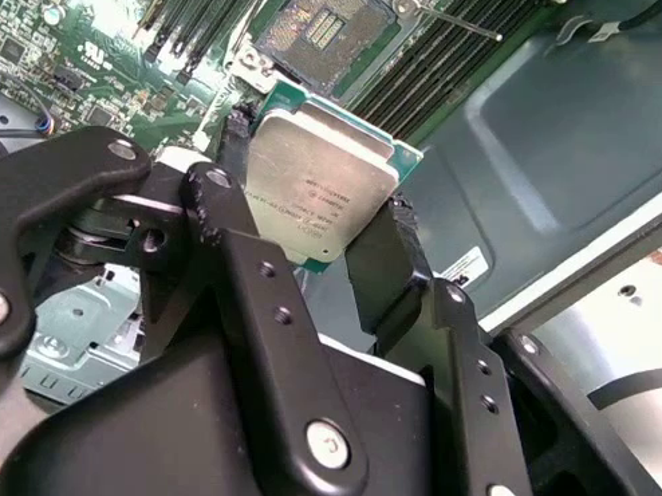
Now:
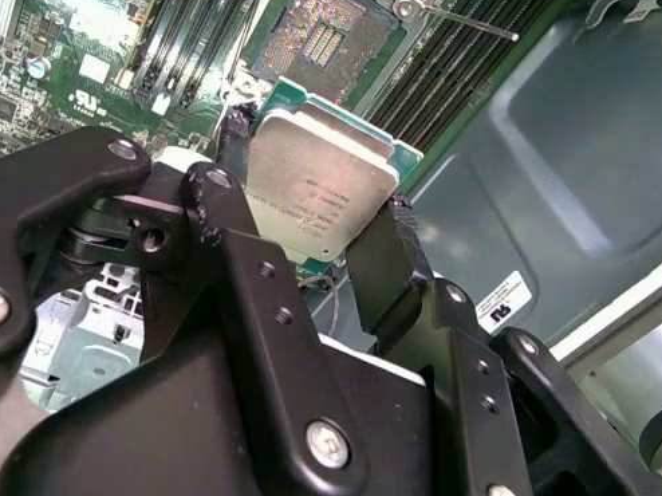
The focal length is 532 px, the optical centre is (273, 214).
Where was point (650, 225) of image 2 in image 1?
[593, 211]
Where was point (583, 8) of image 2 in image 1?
[556, 27]
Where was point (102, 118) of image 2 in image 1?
[107, 72]
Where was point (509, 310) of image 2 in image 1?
[467, 279]
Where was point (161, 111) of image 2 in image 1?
[165, 72]
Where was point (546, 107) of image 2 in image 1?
[515, 110]
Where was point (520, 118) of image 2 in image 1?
[492, 119]
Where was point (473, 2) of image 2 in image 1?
[463, 8]
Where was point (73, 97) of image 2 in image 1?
[81, 48]
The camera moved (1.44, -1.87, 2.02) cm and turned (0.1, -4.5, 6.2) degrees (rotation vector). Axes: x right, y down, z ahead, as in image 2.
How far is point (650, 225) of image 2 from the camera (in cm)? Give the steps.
Match in image 1: (593, 211)
Lens distortion: small
With the camera's turn undone = (593, 211) rotated by (-0.1, 4.5, -6.2) degrees = (650, 173)
Disparity in y = 173 - 225 = -52 px
Pixels from centre = 173 - 214 = -41 px
Depth = (focal length * move down - pixels from centre * move ahead) / disparity = (532 * (-1.87) - (-41) * 2.02) / (-52) = (-994.84 - (-82.82)) / (-52) = -912.02 / (-52) = 17.5 cm
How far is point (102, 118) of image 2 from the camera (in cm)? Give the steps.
Match in image 1: (107, 72)
Lens distortion: small
With the camera's turn undone = (107, 72) rotated by (-0.1, 4.5, -6.2) degrees = (138, 92)
Disparity in x = 138 - 102 = 36 px
Pixels from centre = 138 - 273 = -135 px
Depth = (focal length * move right - pixels from centre * move ahead) / disparity = (532 * 1.44 - (-135) * 2.02) / 36 = (766.08 - (-272.7)) / 36 = 1038.78 / 36 = 28.9 cm
